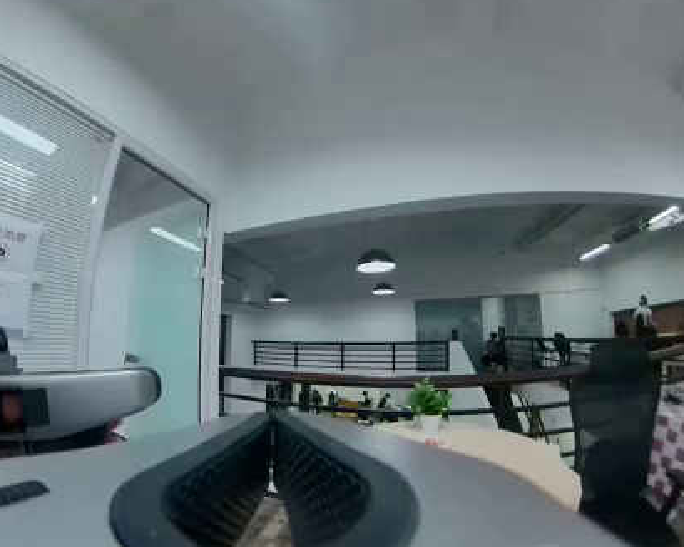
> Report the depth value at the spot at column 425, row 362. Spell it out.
seven hundred eight centimetres
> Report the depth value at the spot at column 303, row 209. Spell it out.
one hundred ninety-three centimetres
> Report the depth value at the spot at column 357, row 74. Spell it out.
two hundred fourteen centimetres
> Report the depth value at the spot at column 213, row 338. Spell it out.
one hundred seventy centimetres
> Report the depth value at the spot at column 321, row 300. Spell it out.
seven hundred sixty-four centimetres
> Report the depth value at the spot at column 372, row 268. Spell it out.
three hundred fifty-three centimetres
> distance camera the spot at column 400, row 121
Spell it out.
one hundred ninety-six centimetres
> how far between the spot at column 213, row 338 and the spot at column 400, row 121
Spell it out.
two hundred thirty-one centimetres
